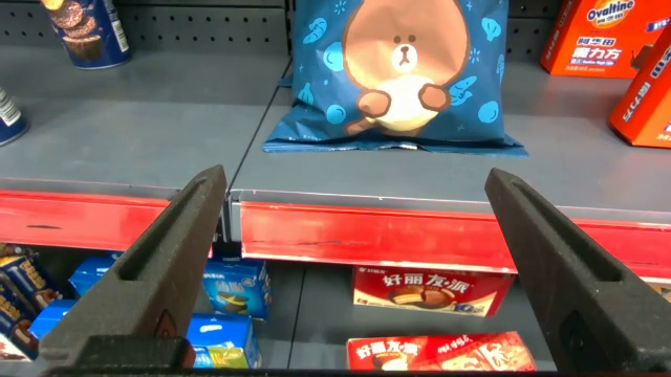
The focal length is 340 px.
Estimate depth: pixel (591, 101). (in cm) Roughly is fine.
36 centimetres
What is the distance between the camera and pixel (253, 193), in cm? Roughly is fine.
25 centimetres
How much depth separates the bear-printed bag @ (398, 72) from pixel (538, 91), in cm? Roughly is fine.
15 centimetres
